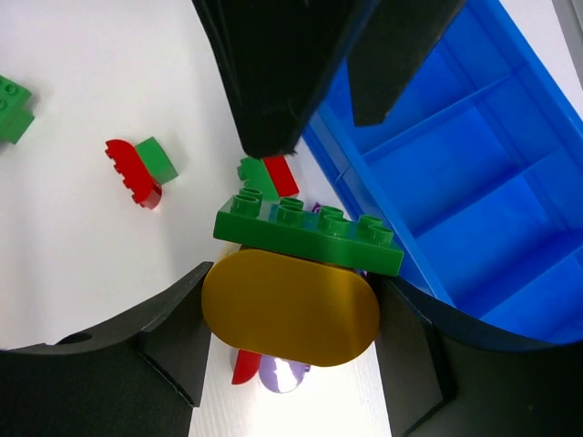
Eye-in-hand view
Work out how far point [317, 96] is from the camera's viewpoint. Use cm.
8.1
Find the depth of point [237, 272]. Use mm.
119
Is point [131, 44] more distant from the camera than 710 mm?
No.
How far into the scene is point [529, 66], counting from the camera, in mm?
308
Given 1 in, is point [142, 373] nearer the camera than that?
No.
